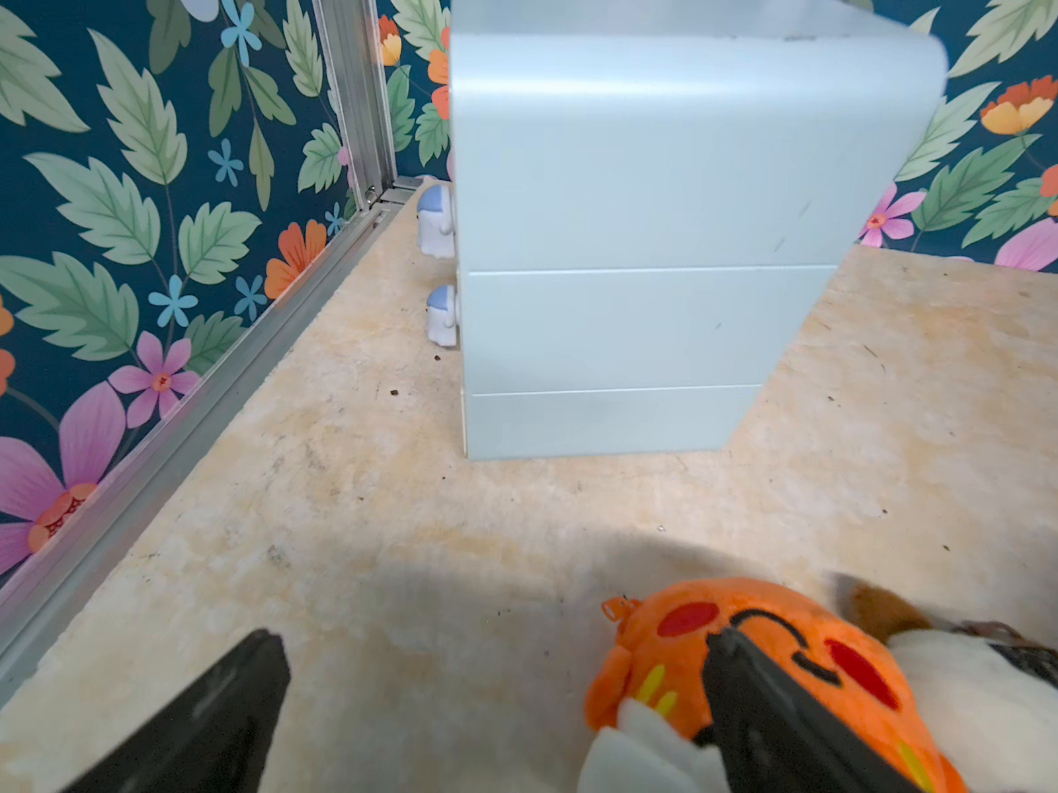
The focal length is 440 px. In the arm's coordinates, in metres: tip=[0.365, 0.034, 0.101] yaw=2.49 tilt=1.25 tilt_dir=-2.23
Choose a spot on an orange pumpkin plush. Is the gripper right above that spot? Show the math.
Orange pumpkin plush: pixel (783, 603)
Spot straight below the gripper: (495, 736)
Offset right in the image ≈ 0.091 m
Offset up in the image ≈ 0.024 m
Image right, in the arm's axes = (cos(yaw), sin(yaw)) = (cos(2.49), sin(2.49)) = (-0.795, 0.606)
Image up, in the arm's axes = (-sin(yaw), cos(yaw)) = (-0.606, -0.795)
Move = offset right × image right + offset up × image up = 0.091 × (-0.795, 0.606) + 0.024 × (-0.606, -0.795) = (-0.087, 0.036) m
Goal = tip + move = (0.365, 0.034) + (-0.087, 0.036) = (0.278, 0.070) m
Length of the move = √((-0.087)² + 0.036²) = 0.094 m
Lined up (within 0.02 m)? 0.094 ≥ 0.02, so no
